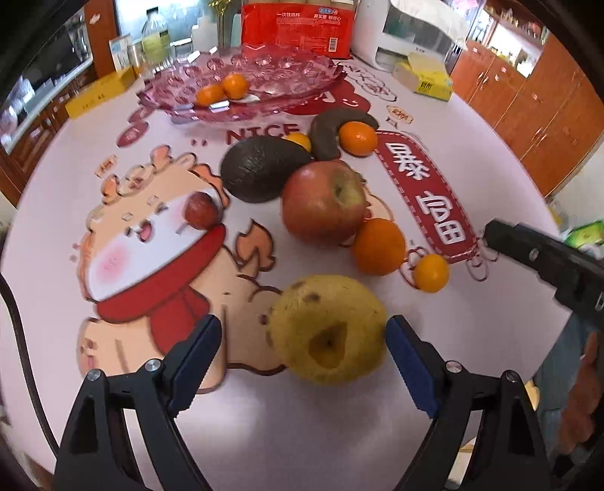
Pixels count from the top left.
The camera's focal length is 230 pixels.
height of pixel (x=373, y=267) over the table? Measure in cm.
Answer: Approx. 2 cm.
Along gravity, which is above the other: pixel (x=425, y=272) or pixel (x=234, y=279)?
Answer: Pixel (x=425, y=272).
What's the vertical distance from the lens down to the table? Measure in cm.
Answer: Approx. 17 cm.
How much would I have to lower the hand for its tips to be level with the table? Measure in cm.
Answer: Approx. 4 cm.
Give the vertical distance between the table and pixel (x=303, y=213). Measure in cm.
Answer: Approx. 4 cm.
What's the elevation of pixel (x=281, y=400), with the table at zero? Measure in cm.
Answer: Approx. 0 cm.
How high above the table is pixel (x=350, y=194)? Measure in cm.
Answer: Approx. 5 cm.
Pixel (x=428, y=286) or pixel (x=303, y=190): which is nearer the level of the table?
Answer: Pixel (x=428, y=286).
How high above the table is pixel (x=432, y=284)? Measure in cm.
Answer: Approx. 2 cm.
